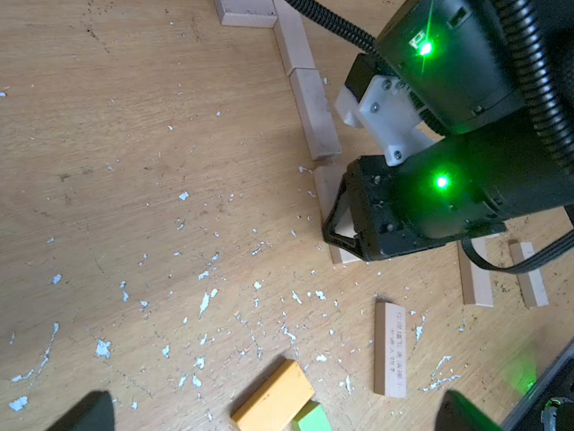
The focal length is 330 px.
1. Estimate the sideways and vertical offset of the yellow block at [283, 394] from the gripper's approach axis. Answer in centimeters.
Move 1.2 centimeters to the right and 13.3 centimeters down.
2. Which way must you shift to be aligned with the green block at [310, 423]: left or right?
The green block at [310, 423]? right.
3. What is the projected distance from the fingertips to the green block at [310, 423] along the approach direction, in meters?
Roughly 0.099 meters.
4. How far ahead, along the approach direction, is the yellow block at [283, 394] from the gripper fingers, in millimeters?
Roughly 105 millimeters ahead of the tips.
